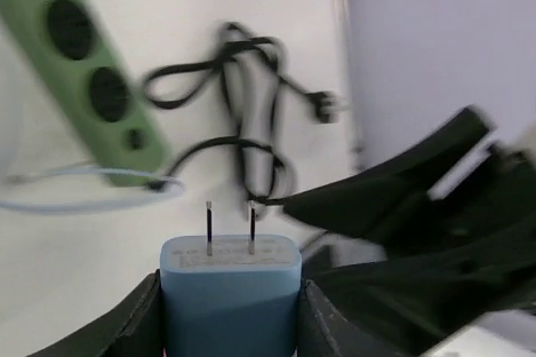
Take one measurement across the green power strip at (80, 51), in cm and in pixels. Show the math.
True span ≈ 4.8 cm
Endpoints: (40, 77), (103, 37)
Apparent span = √((103 − 40)² + (77 − 37)²) = 75 px
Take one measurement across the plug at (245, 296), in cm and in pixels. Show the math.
True span ≈ 3.8 cm
Endpoints: (164, 296), (297, 296)
Apparent span = 297 − 164 = 133 px
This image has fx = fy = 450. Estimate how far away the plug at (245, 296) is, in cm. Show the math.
Depth = focal length × true span ÷ apparent span = 450 × 3.8 ÷ 133 = 12.9 cm
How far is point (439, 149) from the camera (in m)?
0.241
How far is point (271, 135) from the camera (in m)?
0.466
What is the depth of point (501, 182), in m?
0.229
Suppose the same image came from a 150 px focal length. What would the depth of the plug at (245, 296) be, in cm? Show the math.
Depth = focal length × true span ÷ apparent span = 150 × 3.8 ÷ 133 = 4.3 cm
